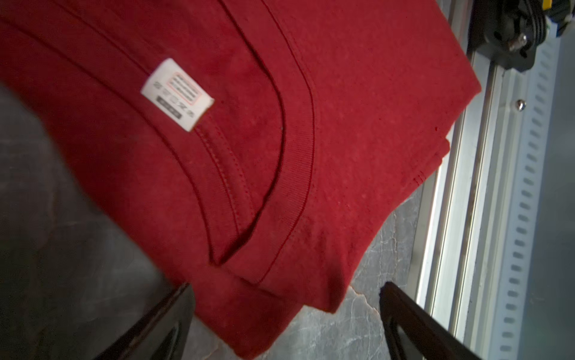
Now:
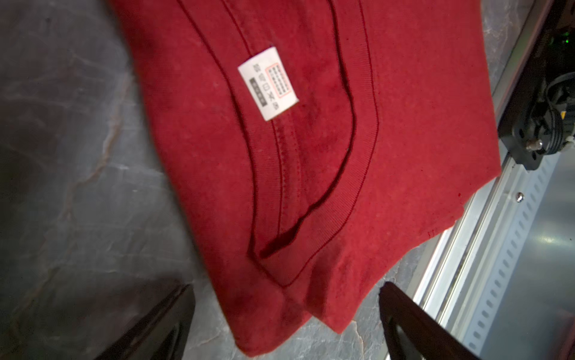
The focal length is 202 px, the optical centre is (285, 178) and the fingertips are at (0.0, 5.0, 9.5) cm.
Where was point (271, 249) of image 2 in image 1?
[230, 252]
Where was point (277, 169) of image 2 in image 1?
[216, 173]
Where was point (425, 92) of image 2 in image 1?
[355, 38]
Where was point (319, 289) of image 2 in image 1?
[299, 275]
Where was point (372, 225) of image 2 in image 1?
[342, 193]
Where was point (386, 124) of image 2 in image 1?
[320, 87]
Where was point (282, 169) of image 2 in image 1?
[221, 171]
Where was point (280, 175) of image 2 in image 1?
[220, 179]
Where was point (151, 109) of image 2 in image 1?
[72, 162]
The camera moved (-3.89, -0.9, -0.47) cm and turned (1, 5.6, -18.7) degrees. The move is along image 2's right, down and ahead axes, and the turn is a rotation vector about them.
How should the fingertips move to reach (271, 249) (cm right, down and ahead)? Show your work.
Same point in image 1: (230, 252)
Lens distortion: small
Corrected for the turn = (230, 252) rotated by (-1, -5.6, 18.7) degrees = (185, 233)
Shift in x = 185 − 271 = -86 px
Pixels from centre = 185 − 285 = -100 px
Depth = (focal length × move right − pixels from centre × move ahead) / shift = (202 × (-3.89) − (-100) × (-0.47)) / (-86) = (-785.78 − 47) / (-86) = -832.78 / (-86) = 9.7 cm
Right of the camera ≈ -0.7 cm
Down from the camera ≈ 3.2 cm
Offset = (right, down, depth) − fingertips = (-0.7, 3.2, 9.7) − (0.0, 5.0, 9.5) = (-0.7, -1.8, 0.2) cm
Would the fingertips close on that exact spot? maybe
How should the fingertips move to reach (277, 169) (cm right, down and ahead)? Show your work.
Same point in image 1: (216, 173)
Lens distortion: small
Corrected for the turn = (216, 173) rotated by (-1, -5.6, 18.7) degrees = (199, 150)
Shift in x = 199 − 277 = -78 px
Pixels from centre = 199 − 285 = -86 px
Depth = (focal length × move right − pixels from centre × move ahead) / shift = (202 × (-3.89) − (-86) × (-0.47)) / (-78) = (-785.78 − 40.42) / (-78) = -826.2 / (-78) = 10.6 cm
Right of the camera = (x − centre x) × depth / focal length = (277 − 285) × 10.6 / 202 = -0.4 cm
Down from the camera = (y − centre y) × depth / focal length = (169 − 178) × 10.6 / 202 = -0.5 cm
Offset = (right, down, depth) − fingertips = (-0.4, -0.5, 10.6) − (0.0, 5.0, 9.5) = (-0.4, -5.5, 1.1) cm
Would the fingertips close on that exact spot? no
